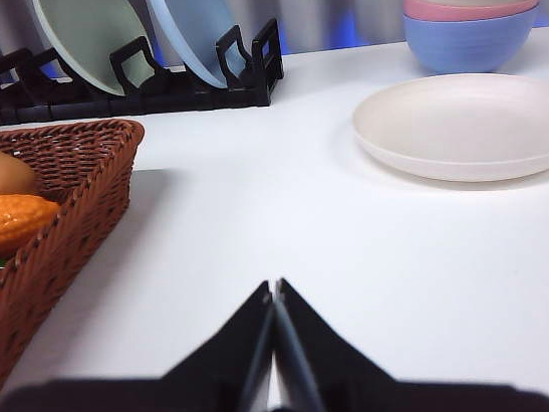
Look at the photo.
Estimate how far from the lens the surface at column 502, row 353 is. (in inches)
9.1 in

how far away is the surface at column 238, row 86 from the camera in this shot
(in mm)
576 mm

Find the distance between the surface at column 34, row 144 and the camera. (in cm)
41.7 cm

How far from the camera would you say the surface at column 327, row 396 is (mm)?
69 mm

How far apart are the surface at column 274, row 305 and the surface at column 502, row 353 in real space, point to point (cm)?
17.4 cm

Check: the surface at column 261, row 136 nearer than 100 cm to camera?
yes

